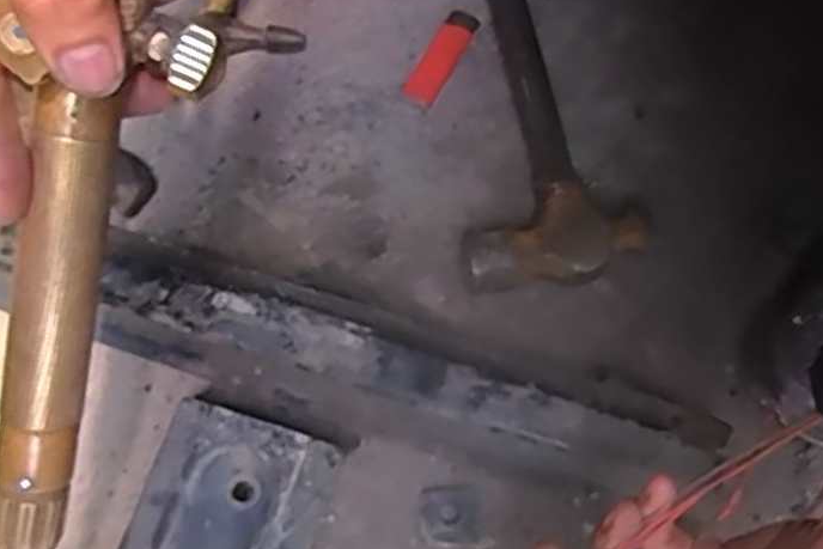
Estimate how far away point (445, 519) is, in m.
0.53
